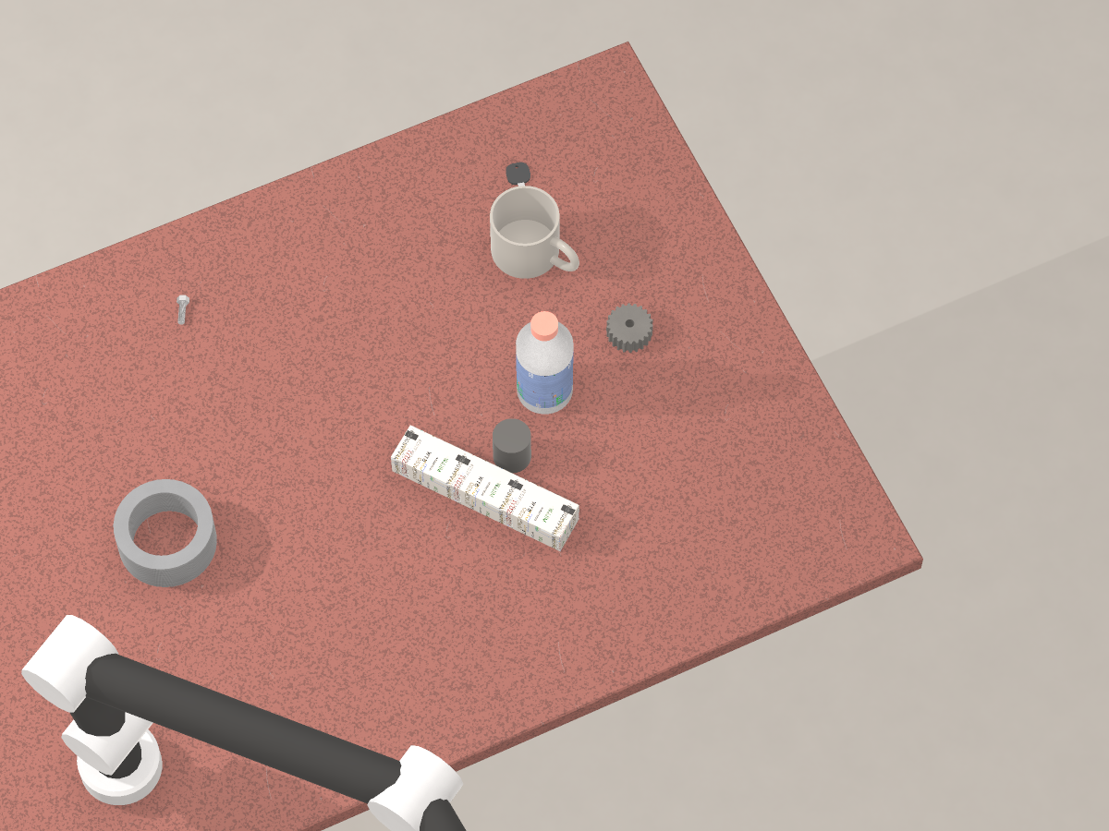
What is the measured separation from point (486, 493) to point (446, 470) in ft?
0.172

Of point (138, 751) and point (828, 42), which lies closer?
point (138, 751)

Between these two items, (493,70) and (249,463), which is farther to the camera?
(493,70)

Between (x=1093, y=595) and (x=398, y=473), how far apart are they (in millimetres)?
1121

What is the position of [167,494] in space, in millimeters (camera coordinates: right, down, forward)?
(-424, 87, 3571)

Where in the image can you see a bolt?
[182, 307]

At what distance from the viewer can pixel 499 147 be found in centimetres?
382.4

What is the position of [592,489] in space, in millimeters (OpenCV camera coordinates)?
(43, 83, 3623)

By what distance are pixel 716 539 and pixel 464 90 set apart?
1251 mm

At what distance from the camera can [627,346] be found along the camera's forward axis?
3.694 meters

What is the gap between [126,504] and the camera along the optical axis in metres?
3.561

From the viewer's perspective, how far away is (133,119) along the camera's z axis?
4.626 m

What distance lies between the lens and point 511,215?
375.9 centimetres

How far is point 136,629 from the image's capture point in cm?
354.6

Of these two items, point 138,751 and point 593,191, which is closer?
point 138,751

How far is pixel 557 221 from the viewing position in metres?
3.691

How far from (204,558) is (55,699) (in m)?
0.354

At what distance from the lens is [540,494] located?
3.578 metres
